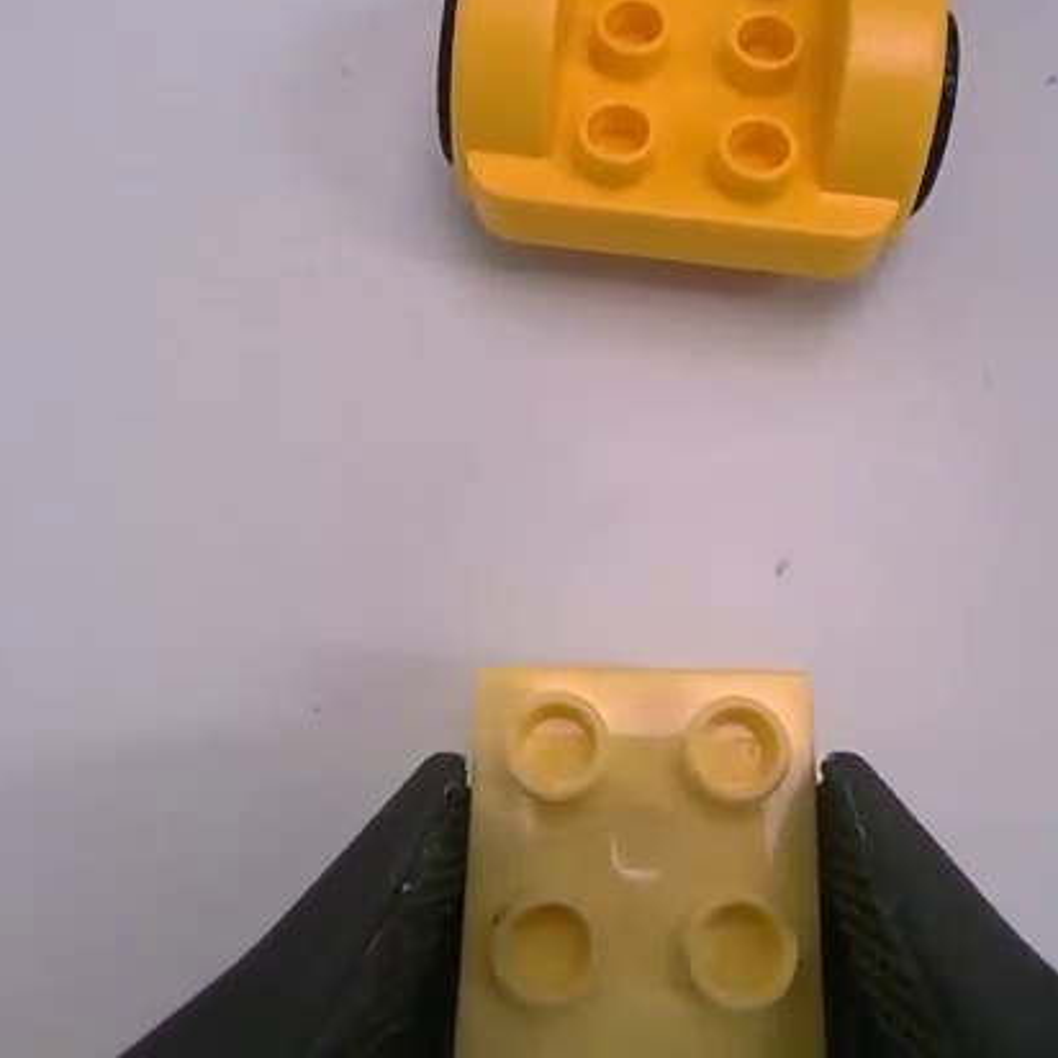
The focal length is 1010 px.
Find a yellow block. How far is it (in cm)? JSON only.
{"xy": [697, 68], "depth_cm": 12.2}
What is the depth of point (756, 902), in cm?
8.5
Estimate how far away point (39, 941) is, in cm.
10.2
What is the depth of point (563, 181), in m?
0.116
